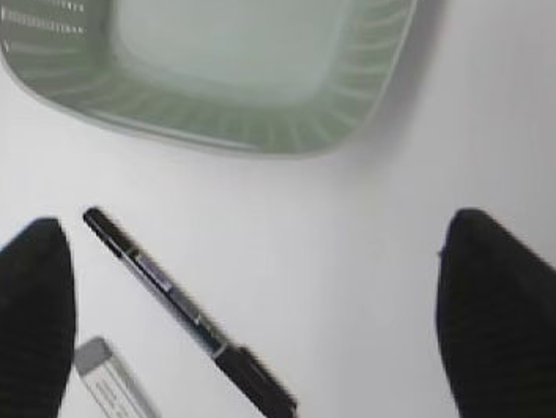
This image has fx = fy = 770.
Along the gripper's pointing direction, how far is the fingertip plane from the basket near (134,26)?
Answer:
0.251 m.
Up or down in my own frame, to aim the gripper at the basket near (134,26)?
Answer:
Down.
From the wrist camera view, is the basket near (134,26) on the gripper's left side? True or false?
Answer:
True.
